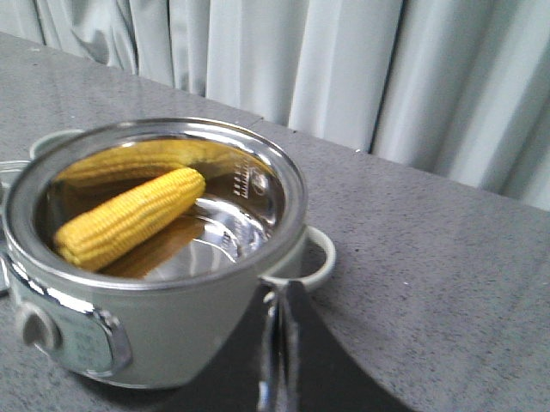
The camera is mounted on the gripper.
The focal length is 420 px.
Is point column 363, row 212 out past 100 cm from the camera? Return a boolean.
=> False
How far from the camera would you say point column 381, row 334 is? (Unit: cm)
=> 41.2 cm.
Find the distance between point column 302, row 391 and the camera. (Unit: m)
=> 0.066 m.
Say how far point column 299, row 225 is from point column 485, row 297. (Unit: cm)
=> 26.4 cm.
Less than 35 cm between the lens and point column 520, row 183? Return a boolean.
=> False
